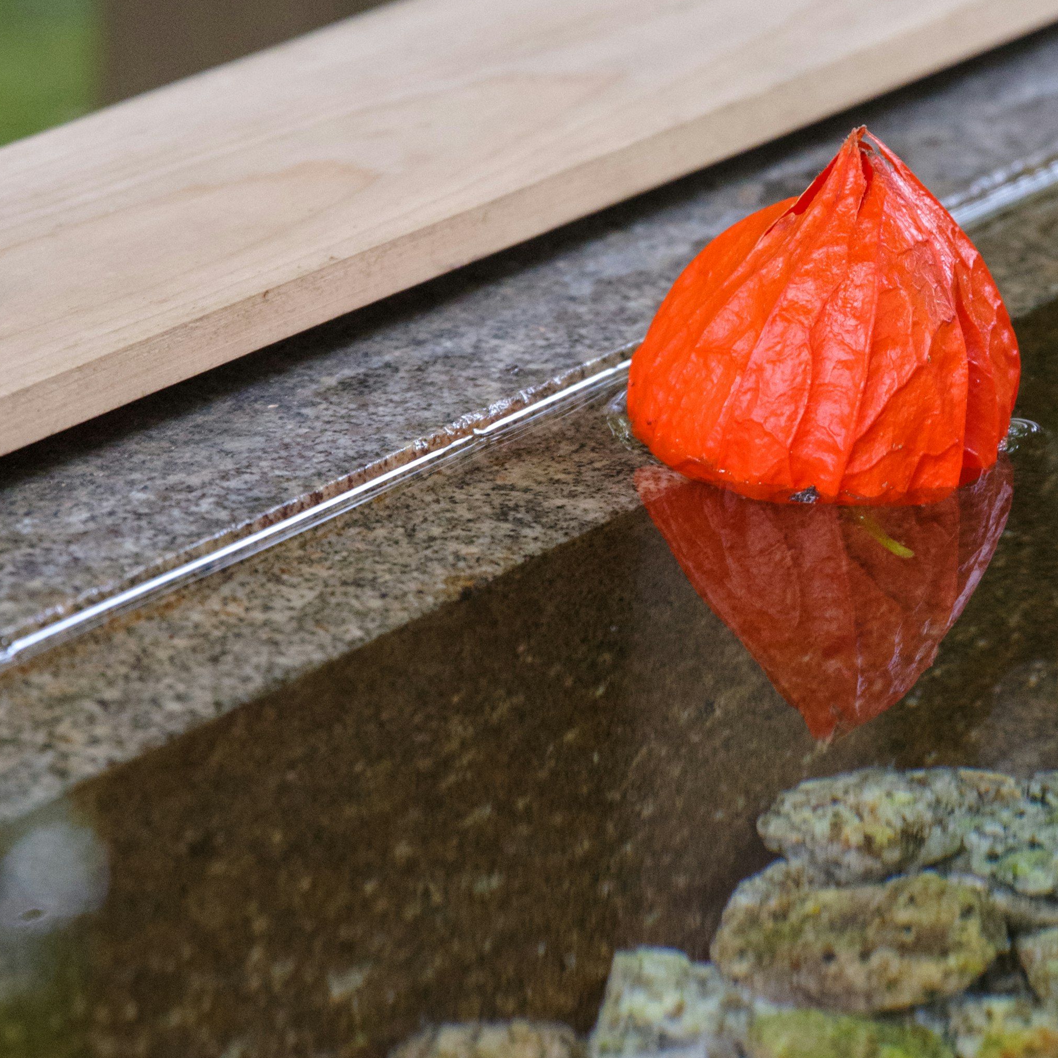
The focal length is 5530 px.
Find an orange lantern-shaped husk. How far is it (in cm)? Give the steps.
Pixel: (832, 348)
Edge pixels: (632, 417), (997, 288)
Size in pixels = sqrt((997 - 632)^2 + (417 - 288)^2) = 387 px
True size: about 5.4 cm
Depth = focal length * true size / size in pixels = 5530 * 5.4 / 387 = 77.2 cm
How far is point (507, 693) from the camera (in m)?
0.715
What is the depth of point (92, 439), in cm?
77.8
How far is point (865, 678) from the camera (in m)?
0.728
